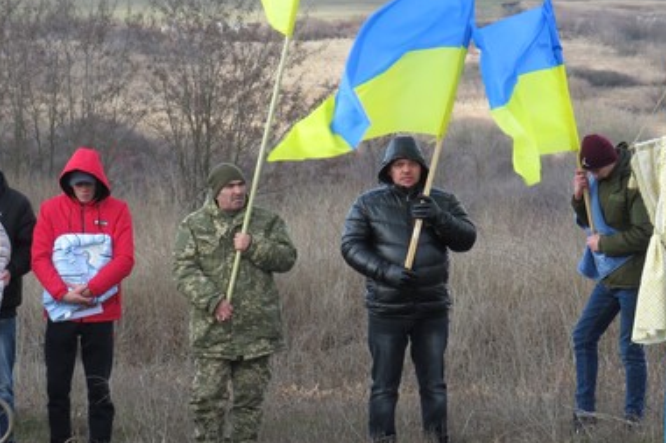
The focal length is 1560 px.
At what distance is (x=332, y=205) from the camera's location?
49.3ft

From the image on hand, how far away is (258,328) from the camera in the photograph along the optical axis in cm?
871

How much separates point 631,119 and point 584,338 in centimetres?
2095

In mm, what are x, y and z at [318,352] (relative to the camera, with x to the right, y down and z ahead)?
(-112, 995, 11839)

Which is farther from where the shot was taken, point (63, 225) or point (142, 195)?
point (142, 195)

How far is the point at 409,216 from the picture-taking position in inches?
346

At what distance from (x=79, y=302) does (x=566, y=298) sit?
470cm

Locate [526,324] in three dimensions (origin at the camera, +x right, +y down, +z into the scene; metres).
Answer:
(1.46, 0.78, 11.75)

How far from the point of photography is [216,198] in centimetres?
878

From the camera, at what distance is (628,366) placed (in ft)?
30.5

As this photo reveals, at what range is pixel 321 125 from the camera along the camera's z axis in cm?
828

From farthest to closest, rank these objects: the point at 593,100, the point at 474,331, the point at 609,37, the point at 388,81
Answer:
the point at 609,37 > the point at 593,100 > the point at 474,331 > the point at 388,81

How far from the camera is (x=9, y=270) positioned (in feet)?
29.6

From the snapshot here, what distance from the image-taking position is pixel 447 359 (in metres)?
11.4

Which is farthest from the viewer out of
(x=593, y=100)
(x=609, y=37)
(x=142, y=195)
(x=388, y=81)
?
(x=609, y=37)

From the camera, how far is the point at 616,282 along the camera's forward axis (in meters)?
9.18

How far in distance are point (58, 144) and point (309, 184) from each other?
4.04m

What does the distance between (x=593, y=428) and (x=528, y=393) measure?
3.63 ft

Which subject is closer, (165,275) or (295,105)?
(165,275)

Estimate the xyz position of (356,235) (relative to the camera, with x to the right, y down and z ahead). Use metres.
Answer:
(0.13, 0.08, 8.81)

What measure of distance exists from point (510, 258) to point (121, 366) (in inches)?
131

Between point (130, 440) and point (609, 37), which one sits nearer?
point (130, 440)

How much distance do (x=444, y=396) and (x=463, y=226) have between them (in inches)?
39.0
